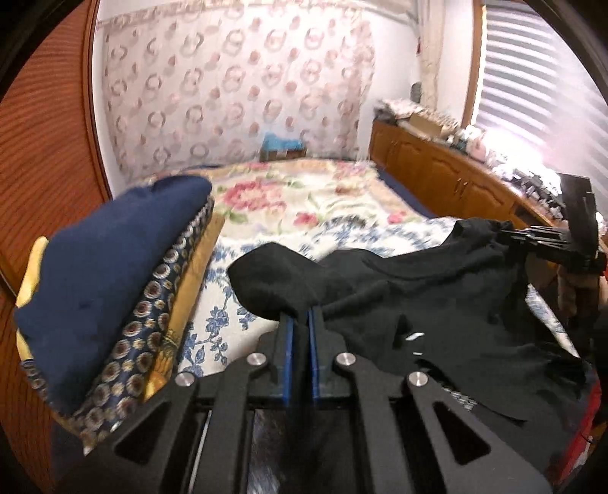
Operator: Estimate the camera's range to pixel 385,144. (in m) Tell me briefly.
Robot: Depth: 1.84 m.
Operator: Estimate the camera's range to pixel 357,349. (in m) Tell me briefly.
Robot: Depth: 0.13 m.
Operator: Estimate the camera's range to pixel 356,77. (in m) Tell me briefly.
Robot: Depth: 1.55 m.
